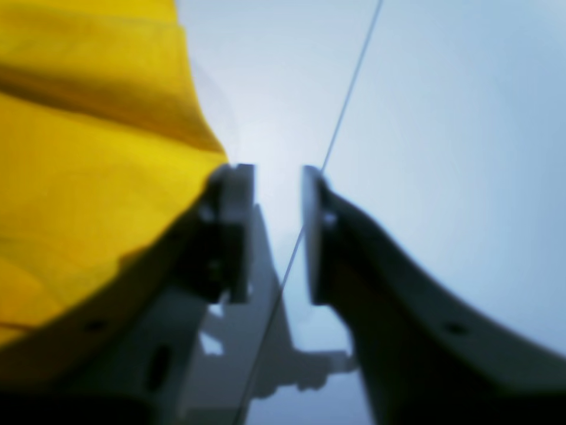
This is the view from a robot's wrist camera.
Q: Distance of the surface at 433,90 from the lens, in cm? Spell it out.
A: Twenty-three centimetres.
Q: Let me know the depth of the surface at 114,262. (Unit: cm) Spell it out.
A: Fifteen centimetres.
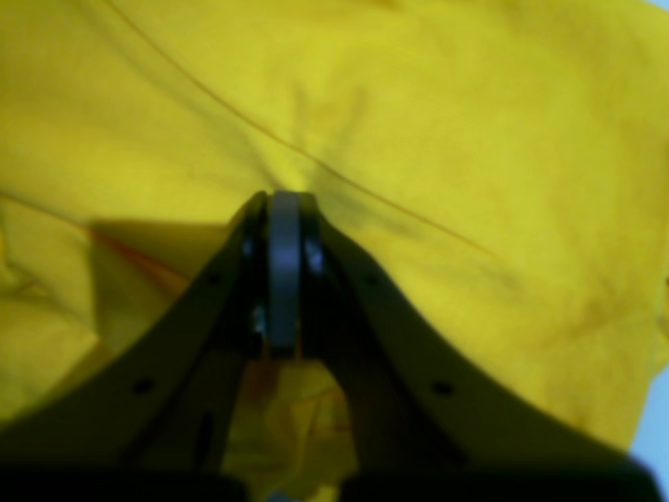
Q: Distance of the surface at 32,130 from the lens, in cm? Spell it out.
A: Twelve centimetres.
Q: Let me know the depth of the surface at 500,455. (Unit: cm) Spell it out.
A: Five centimetres.
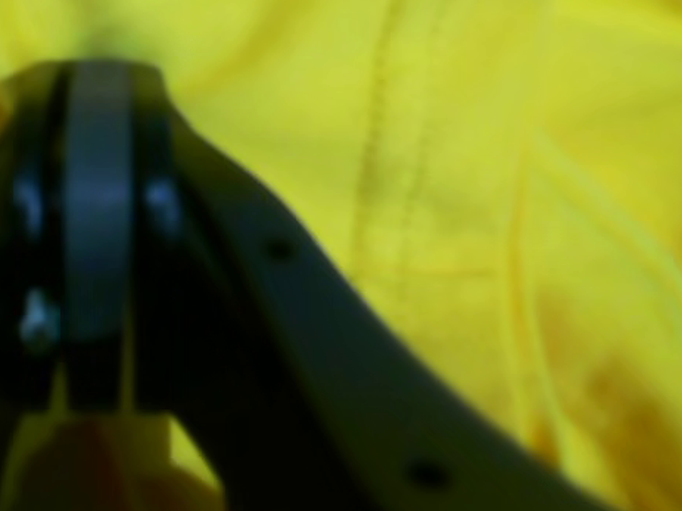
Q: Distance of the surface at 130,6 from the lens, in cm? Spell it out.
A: Eleven centimetres.
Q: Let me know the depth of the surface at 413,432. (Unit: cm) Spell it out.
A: Seven centimetres.
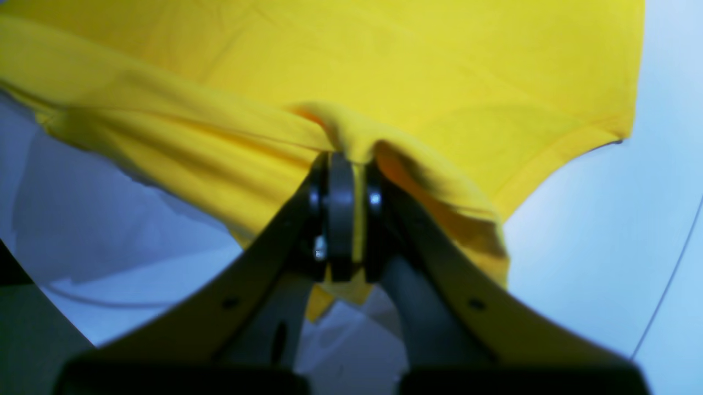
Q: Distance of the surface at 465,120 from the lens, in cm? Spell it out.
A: Twenty-two centimetres.
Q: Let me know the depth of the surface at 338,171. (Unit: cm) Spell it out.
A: Ten centimetres.
